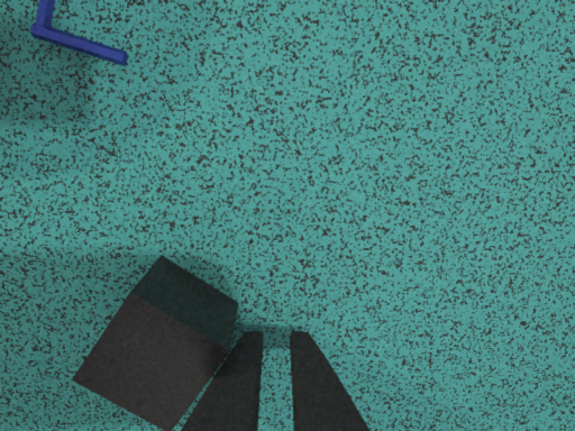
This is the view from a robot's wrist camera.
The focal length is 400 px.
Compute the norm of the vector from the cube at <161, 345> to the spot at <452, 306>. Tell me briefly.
Close to 10.4 centimetres.
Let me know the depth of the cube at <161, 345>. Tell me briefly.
Close to 11.3 centimetres.
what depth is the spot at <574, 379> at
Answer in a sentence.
It's roughly 15.9 centimetres from the lens.
